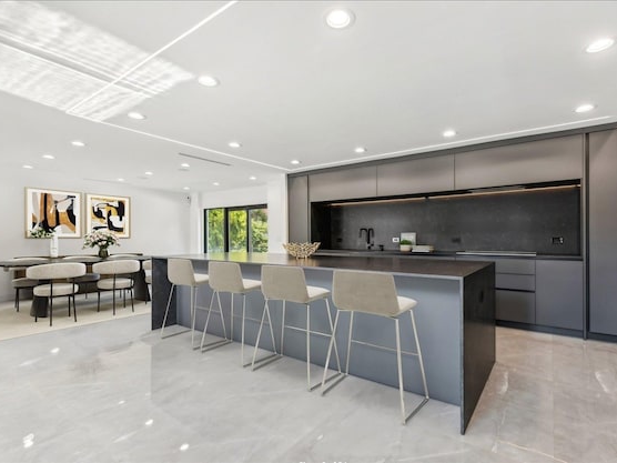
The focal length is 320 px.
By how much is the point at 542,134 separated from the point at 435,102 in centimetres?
176

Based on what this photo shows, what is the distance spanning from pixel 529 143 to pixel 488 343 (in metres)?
2.60

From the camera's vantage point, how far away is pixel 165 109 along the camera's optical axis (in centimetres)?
316

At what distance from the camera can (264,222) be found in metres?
7.98

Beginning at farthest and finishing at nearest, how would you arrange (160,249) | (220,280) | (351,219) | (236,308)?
(160,249), (351,219), (236,308), (220,280)

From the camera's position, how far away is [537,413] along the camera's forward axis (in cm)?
202

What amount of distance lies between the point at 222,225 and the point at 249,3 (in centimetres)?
745

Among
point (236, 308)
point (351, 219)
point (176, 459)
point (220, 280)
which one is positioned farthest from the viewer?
point (351, 219)

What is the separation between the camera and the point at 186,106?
307 cm

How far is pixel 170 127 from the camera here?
366cm

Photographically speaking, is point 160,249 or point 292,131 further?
point 160,249

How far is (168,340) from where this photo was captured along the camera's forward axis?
12.2 ft

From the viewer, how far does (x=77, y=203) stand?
7000 mm

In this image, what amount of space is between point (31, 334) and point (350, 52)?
4700mm

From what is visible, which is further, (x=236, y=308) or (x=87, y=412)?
(x=236, y=308)

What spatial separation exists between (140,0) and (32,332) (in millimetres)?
4225

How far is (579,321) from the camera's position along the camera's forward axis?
3.42 metres

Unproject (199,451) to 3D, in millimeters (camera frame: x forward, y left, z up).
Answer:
(1764, 586, -1186)

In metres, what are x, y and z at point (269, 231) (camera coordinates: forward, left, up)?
(6.54, 0.78, 0.00)

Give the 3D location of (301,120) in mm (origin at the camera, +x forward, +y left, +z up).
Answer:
(3429, 70, 1181)

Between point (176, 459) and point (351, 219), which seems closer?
point (176, 459)

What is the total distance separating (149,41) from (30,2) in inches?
21.7

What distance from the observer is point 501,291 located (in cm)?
388
